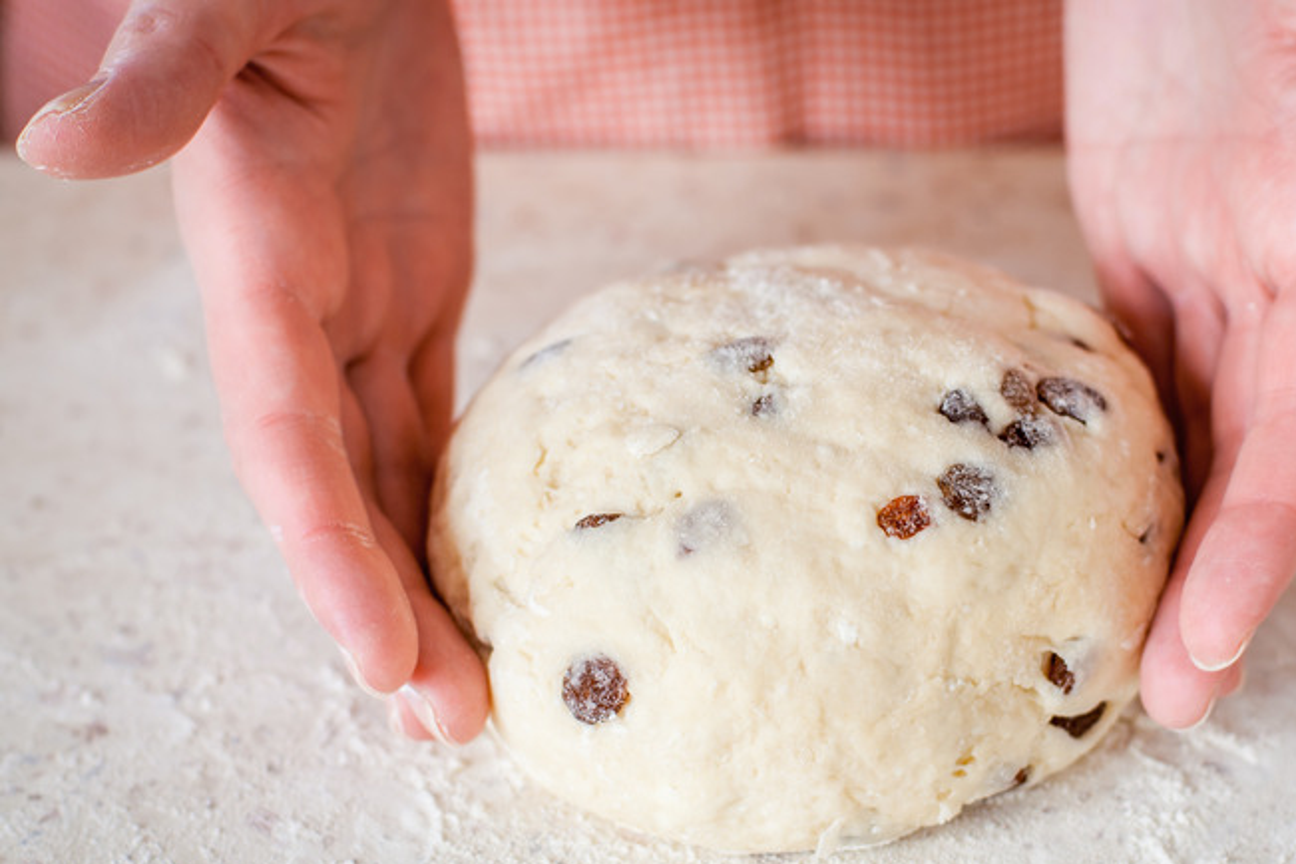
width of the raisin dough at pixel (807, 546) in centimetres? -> Approximately 16.5 cm.
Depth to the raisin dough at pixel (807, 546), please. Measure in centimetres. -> Approximately 39.1 cm.
